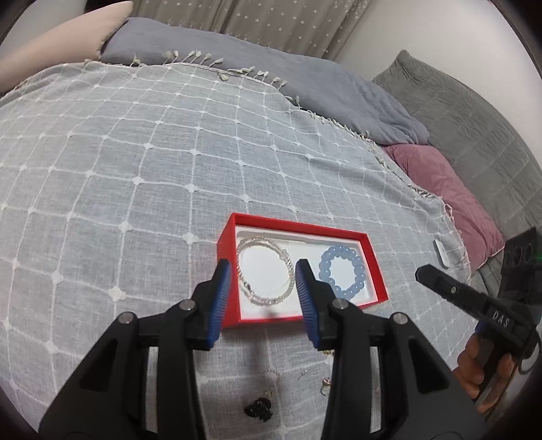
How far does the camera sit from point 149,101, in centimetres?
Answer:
I'd say 32cm.
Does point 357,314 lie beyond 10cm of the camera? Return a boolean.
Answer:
False
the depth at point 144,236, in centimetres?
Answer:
About 18cm from the camera.
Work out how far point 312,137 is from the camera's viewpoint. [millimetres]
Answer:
Maybe 485mm.
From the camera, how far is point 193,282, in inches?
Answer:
I'd estimate 7in.
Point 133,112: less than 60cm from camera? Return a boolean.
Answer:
True
